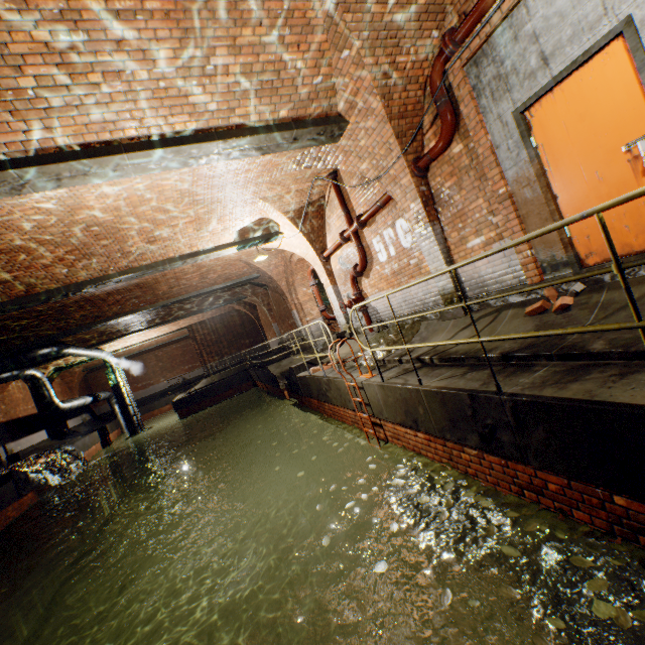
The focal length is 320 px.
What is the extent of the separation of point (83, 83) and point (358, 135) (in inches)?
158

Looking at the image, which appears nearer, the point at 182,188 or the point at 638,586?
the point at 638,586

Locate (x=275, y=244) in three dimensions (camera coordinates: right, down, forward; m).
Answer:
(-1.63, -2.72, 11.21)

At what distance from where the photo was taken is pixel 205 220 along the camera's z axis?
26.7 ft

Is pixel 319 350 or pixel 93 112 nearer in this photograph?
pixel 93 112

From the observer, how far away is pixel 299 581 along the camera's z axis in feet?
28.7

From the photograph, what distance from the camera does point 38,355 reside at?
43.9 ft

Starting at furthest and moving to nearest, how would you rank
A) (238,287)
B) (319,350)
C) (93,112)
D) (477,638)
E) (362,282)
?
(238,287) > (319,350) > (362,282) > (477,638) > (93,112)

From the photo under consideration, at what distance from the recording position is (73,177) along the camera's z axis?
435 centimetres

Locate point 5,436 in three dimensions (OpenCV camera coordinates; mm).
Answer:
(-14949, 5395, 15211)

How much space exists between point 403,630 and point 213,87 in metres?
9.56

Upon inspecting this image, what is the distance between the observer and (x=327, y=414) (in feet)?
28.9

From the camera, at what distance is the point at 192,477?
758 inches

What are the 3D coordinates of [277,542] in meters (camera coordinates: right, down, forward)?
(-1.50, 7.37, 10.79)

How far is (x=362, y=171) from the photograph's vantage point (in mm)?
6473

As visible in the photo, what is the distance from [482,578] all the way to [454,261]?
499 cm

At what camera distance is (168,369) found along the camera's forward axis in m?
31.1

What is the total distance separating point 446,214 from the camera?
18.9 ft

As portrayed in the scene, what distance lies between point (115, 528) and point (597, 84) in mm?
22419

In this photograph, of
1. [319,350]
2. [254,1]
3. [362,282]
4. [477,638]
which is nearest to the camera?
[254,1]

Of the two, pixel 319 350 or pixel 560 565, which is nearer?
pixel 560 565

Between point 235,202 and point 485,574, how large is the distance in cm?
853

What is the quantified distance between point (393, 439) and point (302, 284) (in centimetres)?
1002
